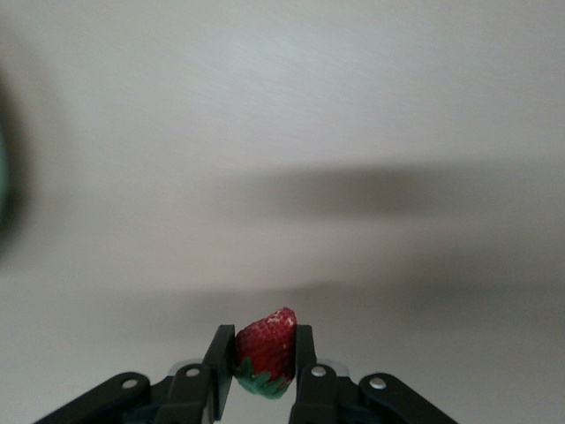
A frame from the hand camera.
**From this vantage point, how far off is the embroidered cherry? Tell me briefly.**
I don't see any embroidered cherry in this image.

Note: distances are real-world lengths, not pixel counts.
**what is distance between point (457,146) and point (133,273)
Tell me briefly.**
They're about 0.212 meters apart.

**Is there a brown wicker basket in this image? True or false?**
false

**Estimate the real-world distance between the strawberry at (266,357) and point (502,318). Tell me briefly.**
I'd say 0.146 meters.

